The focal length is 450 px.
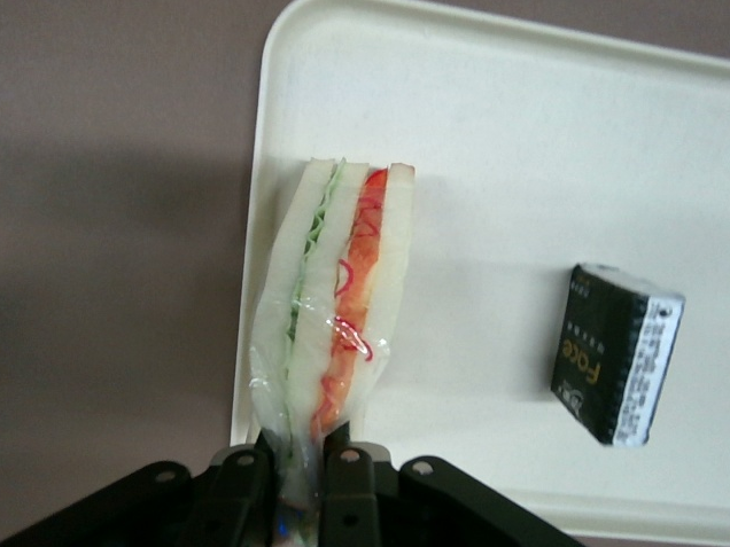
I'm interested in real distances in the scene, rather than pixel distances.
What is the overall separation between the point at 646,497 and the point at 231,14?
36.4 cm

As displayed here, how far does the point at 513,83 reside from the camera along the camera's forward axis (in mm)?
216

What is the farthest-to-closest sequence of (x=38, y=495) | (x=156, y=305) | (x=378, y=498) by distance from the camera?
(x=38, y=495)
(x=156, y=305)
(x=378, y=498)

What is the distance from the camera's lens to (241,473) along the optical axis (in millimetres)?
109

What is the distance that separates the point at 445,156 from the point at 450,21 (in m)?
0.061

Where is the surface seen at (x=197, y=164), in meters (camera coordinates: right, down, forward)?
(-0.081, -0.053, 0.216)

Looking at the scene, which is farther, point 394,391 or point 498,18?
point 394,391

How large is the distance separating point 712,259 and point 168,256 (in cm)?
29.5

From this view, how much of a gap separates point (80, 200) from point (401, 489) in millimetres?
203

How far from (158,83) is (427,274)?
6.24 inches

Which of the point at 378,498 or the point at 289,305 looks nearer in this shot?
the point at 378,498

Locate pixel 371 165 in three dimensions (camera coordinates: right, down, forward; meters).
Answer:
(0.003, -0.053, 0.221)

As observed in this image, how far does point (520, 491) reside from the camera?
0.272m

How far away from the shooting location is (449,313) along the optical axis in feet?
0.791

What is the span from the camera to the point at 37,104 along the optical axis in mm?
205

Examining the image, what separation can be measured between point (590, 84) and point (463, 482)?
0.204 meters

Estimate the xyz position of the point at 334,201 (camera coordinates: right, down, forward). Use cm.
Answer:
(-1.1, -2.6, 16.0)

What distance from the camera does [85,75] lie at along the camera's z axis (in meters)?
0.203

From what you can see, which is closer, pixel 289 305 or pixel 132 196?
pixel 289 305

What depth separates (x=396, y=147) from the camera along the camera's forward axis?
0.719 ft

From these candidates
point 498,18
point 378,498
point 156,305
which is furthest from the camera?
point 156,305

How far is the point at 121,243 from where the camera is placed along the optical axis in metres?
0.223

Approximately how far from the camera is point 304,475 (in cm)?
12.0
